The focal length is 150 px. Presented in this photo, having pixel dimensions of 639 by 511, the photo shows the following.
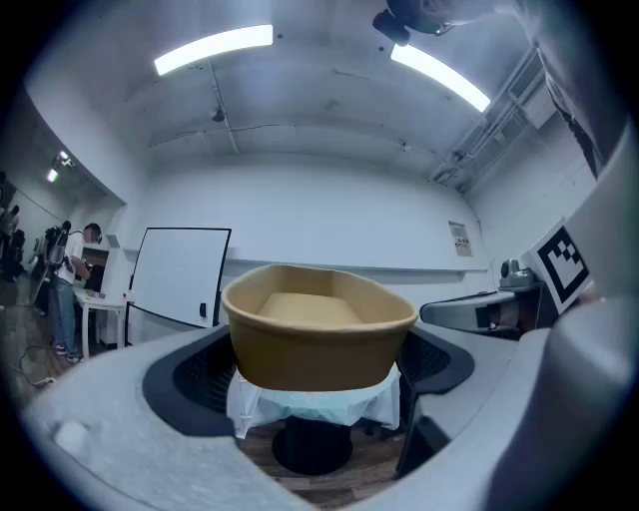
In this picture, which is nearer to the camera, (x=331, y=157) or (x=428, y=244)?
(x=428, y=244)

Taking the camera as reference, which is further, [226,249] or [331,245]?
[331,245]

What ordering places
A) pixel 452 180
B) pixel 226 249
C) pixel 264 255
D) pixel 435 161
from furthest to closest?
1. pixel 452 180
2. pixel 435 161
3. pixel 264 255
4. pixel 226 249

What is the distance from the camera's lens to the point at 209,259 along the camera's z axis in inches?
46.39

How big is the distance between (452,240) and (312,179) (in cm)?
226.0

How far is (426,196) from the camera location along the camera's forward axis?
81.47 inches

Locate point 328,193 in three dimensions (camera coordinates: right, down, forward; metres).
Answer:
(0.111, -0.760, 1.787)

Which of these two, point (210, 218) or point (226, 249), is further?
point (210, 218)

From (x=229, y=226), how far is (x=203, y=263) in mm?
521

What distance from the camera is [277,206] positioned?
1.637 m

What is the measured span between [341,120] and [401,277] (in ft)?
6.919

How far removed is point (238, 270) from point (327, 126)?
2058 mm

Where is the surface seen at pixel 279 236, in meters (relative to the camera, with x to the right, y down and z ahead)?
(-0.425, -0.189, 1.525)

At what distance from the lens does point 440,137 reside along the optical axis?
1.481 metres

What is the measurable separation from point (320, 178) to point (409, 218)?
131.3cm

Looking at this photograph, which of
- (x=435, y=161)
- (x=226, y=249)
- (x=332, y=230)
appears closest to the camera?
(x=226, y=249)

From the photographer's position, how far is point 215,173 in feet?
5.600

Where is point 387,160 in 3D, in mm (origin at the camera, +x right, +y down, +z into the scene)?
(1062, -1476, 2016)

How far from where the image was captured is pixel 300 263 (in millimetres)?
1460

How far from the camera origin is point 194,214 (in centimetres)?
148.2

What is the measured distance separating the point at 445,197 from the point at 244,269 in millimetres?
3387

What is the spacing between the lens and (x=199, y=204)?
153.1 cm

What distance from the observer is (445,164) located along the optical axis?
5.938 ft
